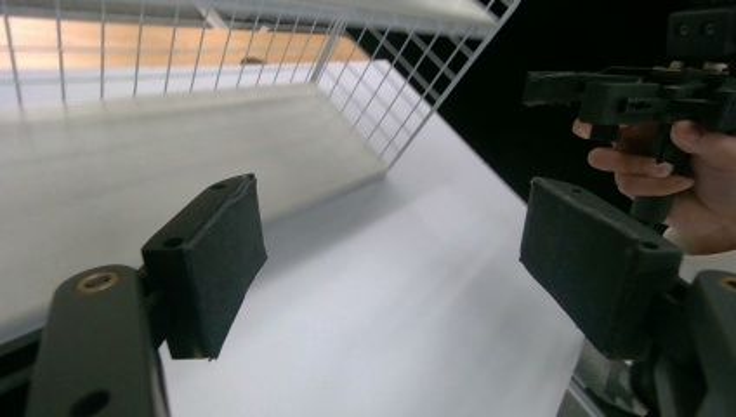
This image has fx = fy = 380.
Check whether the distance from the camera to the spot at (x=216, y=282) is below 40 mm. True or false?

False.

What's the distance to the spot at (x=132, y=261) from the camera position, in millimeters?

The spot at (x=132, y=261) sits about 239 mm away.

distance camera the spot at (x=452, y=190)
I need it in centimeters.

51 cm.

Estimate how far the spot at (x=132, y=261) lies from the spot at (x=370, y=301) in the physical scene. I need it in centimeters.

approx 18 cm

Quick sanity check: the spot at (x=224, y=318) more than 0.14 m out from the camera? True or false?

False.

